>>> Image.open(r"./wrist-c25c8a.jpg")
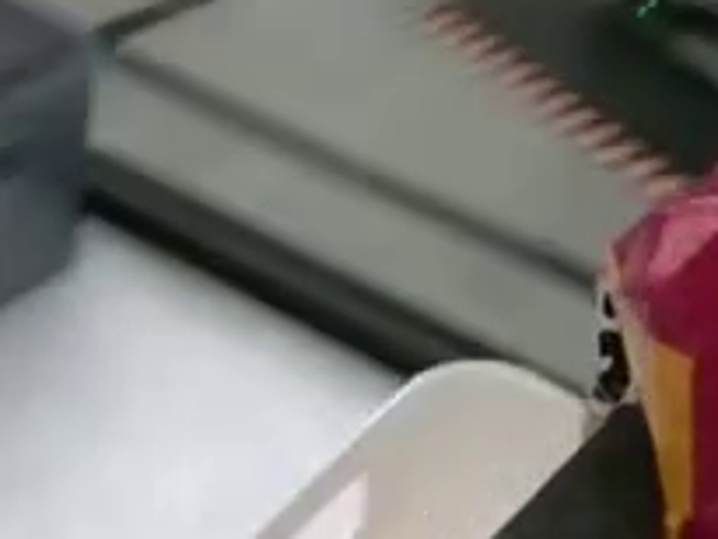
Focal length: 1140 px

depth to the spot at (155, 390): 386 mm
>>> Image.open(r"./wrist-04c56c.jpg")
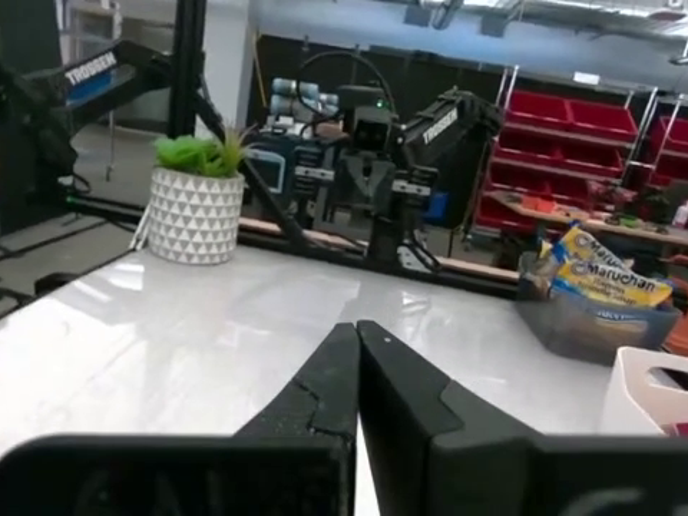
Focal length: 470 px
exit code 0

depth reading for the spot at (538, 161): 4188 mm
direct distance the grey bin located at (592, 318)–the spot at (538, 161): 3994 mm
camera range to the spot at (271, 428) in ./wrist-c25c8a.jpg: 375 mm
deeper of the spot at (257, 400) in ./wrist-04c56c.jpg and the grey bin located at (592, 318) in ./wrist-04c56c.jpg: the grey bin located at (592, 318) in ./wrist-04c56c.jpg
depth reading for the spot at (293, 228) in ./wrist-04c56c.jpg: 751 mm
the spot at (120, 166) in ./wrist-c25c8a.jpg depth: 445 mm
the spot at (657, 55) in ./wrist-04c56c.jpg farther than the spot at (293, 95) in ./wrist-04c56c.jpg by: 1400 mm
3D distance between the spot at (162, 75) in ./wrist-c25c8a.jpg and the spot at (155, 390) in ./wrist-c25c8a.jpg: 1852 mm
